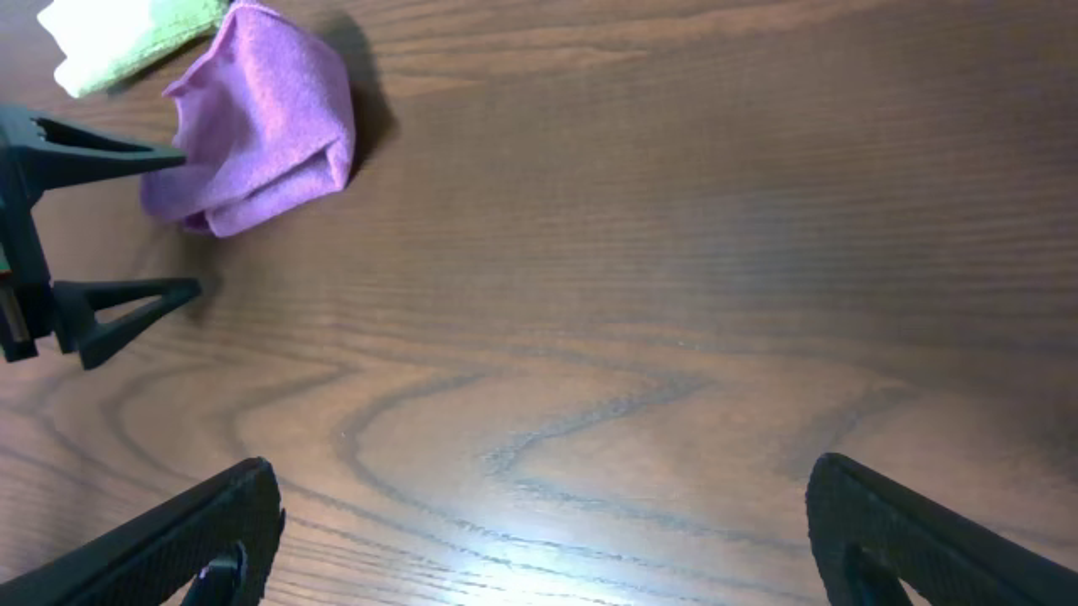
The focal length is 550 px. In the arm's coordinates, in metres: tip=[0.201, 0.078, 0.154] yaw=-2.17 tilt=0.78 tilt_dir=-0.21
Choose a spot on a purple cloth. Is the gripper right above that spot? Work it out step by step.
Purple cloth: at (263, 100)
Spot straight below the gripper: (667, 476)
Error right in the image ≈ -0.224 m
Error up in the image ≈ 0.218 m
Image right, in the arm's axes = (cos(yaw), sin(yaw)) = (cos(-2.17), sin(-2.17)) = (-0.564, -0.826)
Image up, in the arm's axes = (-sin(yaw), cos(yaw)) = (0.826, -0.564)
Move = error right · image right + error up · image up = -0.224 · (-0.564, -0.826) + 0.218 · (0.826, -0.564) = (0.306, 0.062) m
New position = tip + move = (0.201, 0.078) + (0.306, 0.062) = (0.507, 0.140) m
Distance to move = √(0.306² + 0.062²) = 0.312 m
Lined up (within 0.02 m)? 0.312 ≥ 0.02, so no
